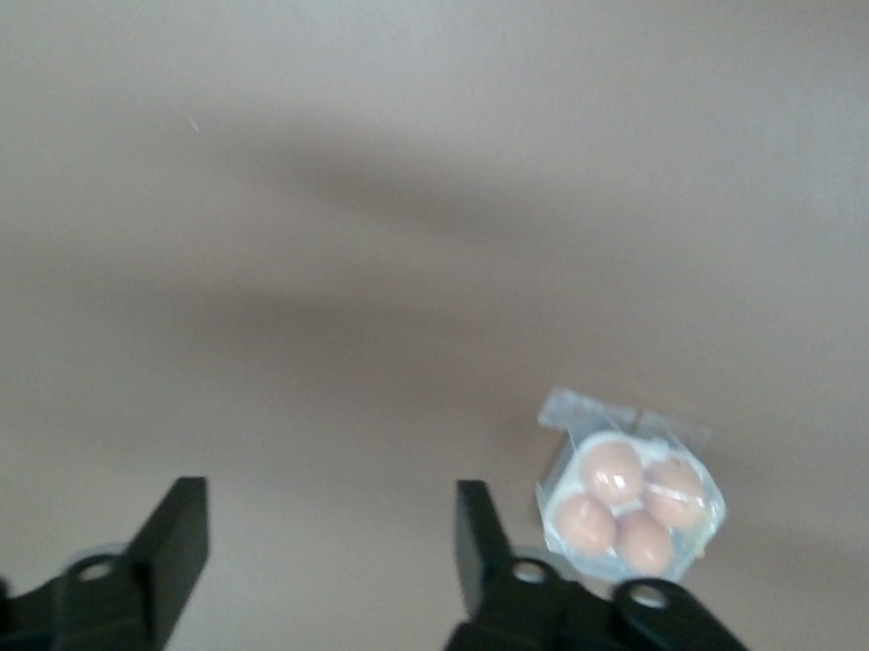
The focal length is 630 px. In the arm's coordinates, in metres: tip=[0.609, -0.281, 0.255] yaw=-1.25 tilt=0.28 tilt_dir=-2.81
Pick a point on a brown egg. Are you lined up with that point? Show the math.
Brown egg: pixel (644, 545)
Spot straight below the gripper: (352, 219)
Gap right in the image ~ 0.200 m
Gap up in the image ~ -0.227 m
Image right, in the arm's axes = (cos(yaw), sin(yaw)) = (cos(-1.25), sin(-1.25)) = (0.315, -0.949)
Image up, in the arm's axes = (-sin(yaw), cos(yaw)) = (0.949, 0.315)
Move = gap right * image right + gap up * image up = 0.200 * (0.315, -0.949) + (-0.227) * (0.949, 0.315) = (-0.152, -0.261) m
New position = tip + move = (0.609, -0.281) + (-0.152, -0.261) = (0.457, -0.542) m
Length of the move = sqrt((-0.152)**2 + (-0.261)**2) = 0.302 m
Lined up (within 0.02 m)? 0.302 >= 0.02, so no
